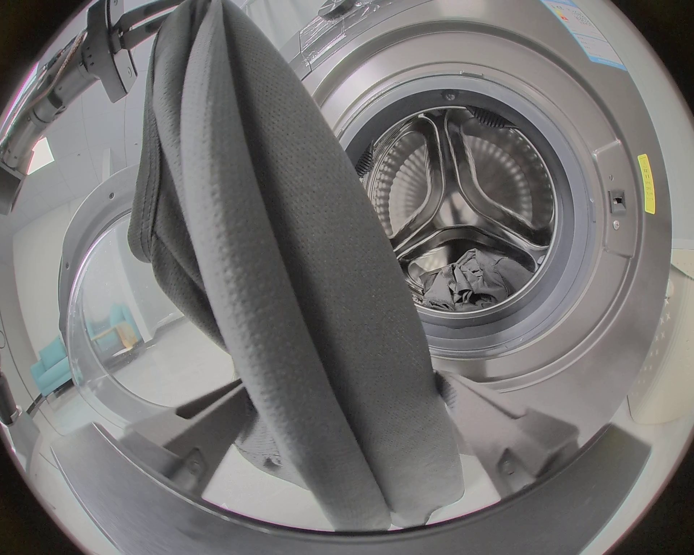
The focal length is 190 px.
**Question:** Say which is nearer to the lens: the spot at (495,323) or the spot at (382,211).
**Answer:** The spot at (495,323).

**Question:** Hey, which is nearer the camera, the spot at (387,110) or the spot at (479,340)?
**Answer:** The spot at (387,110).

**Question:** From the camera's viewpoint, is the spot at (426,163) closer in than the spot at (438,310)? Return a boolean.
**Answer:** False

**Question:** Find the real distance, not the image one, between the spot at (382,211) and the spot at (495,323). Answer in centimetres.
**Answer:** 41 cm.

**Question:** How far into the scene is the spot at (476,332), counting from the camera, in centimetres?
**Answer:** 21 cm.

